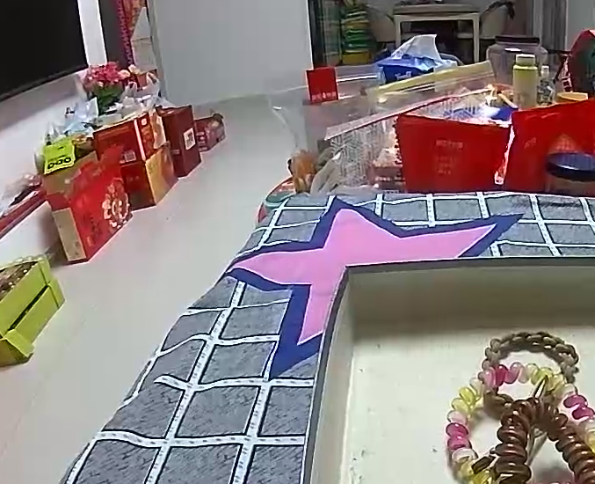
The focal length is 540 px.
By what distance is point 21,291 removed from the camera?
158.5 centimetres

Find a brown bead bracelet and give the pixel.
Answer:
(530, 352)

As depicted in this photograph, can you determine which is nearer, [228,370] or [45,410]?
[228,370]

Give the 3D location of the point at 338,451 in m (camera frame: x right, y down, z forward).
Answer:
(0.015, 0.084, 0.209)

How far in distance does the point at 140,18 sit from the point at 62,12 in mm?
1078

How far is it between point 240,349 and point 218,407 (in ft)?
0.156

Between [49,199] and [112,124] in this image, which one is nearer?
[49,199]

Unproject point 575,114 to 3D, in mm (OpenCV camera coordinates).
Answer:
(400, -216, 739)

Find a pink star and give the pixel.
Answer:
[341,255]

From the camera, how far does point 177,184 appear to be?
9.158 feet

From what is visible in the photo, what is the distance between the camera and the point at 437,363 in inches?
9.88

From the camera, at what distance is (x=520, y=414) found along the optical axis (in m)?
0.175

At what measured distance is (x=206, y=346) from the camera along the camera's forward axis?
0.304 meters

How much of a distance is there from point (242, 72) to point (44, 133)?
2.419 metres

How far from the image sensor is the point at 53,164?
242.5 cm

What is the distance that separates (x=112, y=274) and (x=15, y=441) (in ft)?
2.707

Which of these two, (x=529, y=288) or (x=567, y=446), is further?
(x=529, y=288)

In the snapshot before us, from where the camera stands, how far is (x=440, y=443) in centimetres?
20.3

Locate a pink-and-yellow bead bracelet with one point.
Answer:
(464, 431)

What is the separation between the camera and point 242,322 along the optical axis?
12.75 inches
